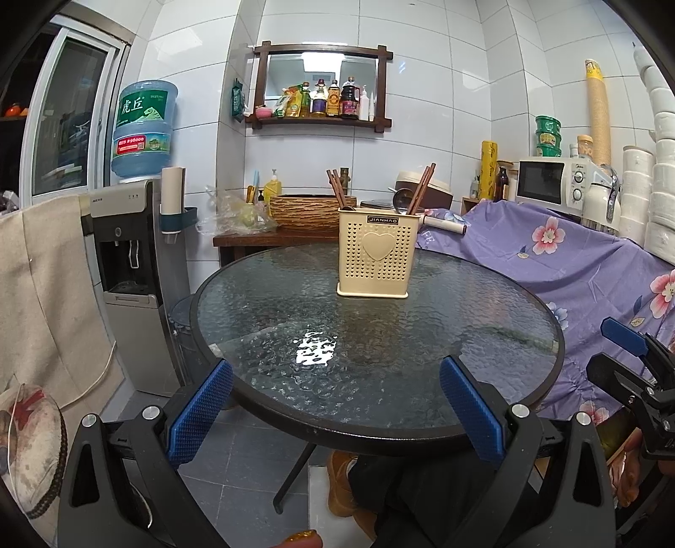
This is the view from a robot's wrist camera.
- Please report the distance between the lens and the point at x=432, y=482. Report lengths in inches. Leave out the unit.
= 9.0
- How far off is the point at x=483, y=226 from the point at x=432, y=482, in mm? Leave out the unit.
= 1137
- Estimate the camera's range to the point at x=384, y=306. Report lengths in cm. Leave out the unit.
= 44.7
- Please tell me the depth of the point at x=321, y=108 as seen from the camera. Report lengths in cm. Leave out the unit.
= 110.1
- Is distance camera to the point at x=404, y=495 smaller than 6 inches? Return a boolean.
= false
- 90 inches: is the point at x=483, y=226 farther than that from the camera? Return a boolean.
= false
